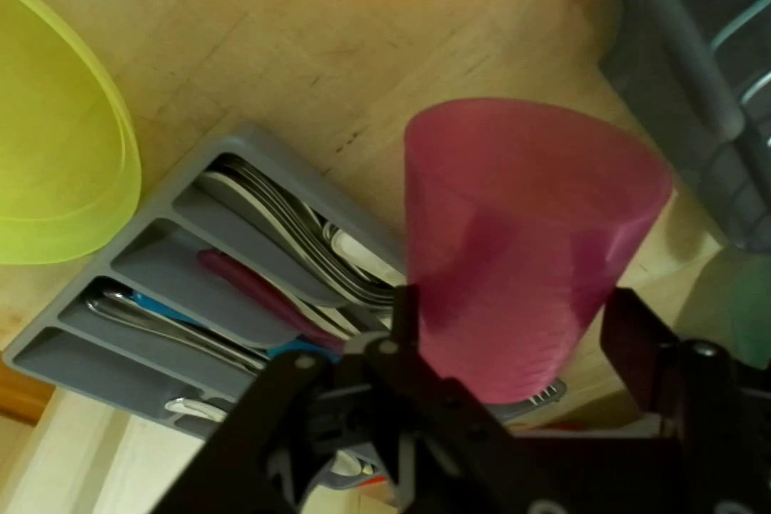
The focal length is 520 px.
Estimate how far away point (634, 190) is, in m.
0.136
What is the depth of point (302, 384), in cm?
10.6
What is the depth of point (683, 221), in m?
0.339
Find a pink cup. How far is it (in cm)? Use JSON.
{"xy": [535, 243], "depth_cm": 12.2}
